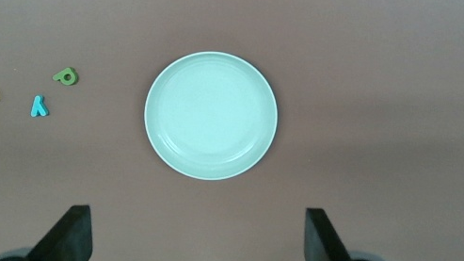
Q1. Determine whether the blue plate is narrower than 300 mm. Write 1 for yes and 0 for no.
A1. 1

